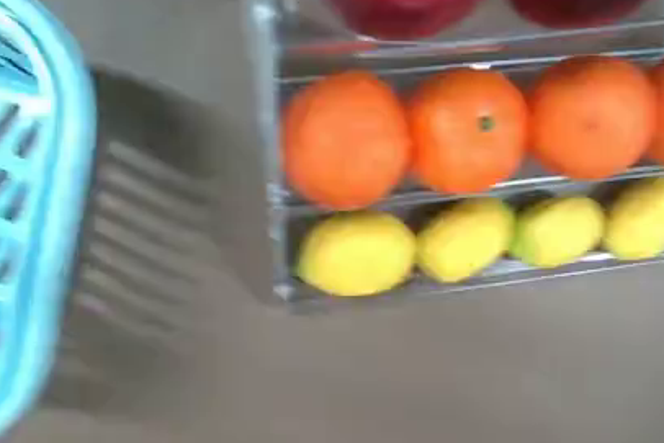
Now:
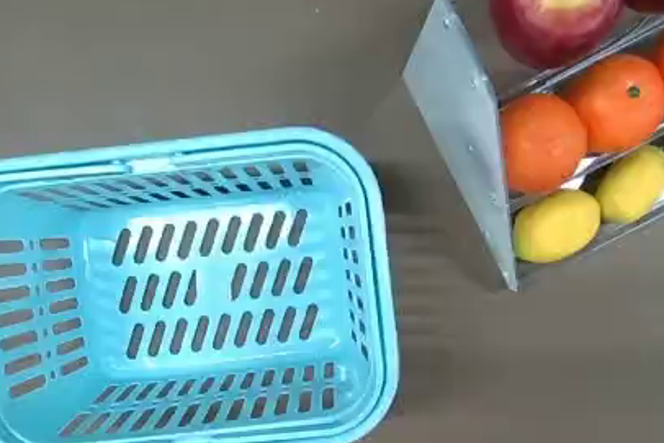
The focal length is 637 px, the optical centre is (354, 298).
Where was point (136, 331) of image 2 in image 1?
out of view
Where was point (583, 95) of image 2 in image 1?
[423, 103]
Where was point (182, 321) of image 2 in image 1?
out of view
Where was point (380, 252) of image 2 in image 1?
[53, 205]
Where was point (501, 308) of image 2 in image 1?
[263, 324]
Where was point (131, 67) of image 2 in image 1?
out of view
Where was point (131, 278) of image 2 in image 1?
out of view
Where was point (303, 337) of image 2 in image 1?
out of view
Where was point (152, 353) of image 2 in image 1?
out of view
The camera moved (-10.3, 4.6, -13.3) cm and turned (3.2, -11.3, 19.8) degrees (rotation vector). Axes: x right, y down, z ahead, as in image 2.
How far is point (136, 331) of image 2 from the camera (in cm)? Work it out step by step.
In image 1: out of view, so can't triangulate
Depth ~ 63.4 cm
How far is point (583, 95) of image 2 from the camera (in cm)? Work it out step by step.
In image 1: (423, 103)
Lens distortion: small
With the camera's turn undone = (423, 103) rotated by (-3.2, 11.3, -19.8) degrees = (483, 102)
Disparity in x = 483 - 583 = -100 px
Pixels from centre = 483 - 354 = 129 px
Depth = (focal length * move right - pixels from centre * move ahead) / disparity = (637 * (-10.3) - 129 * (-13.3)) / (-100) = (-6561.1 - (-1715.7)) / (-100) = -4845.4 / (-100) = 48.5 cm
